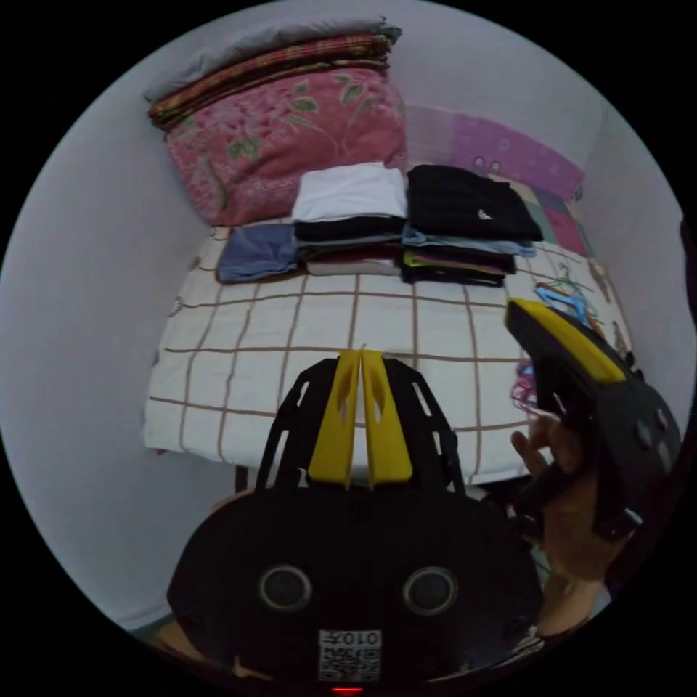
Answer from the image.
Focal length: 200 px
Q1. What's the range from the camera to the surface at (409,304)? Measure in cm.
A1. Roughly 91.2 centimeters

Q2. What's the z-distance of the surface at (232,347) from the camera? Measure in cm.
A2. Roughly 89.0 centimeters

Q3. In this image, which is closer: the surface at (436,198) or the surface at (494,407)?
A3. The surface at (436,198)

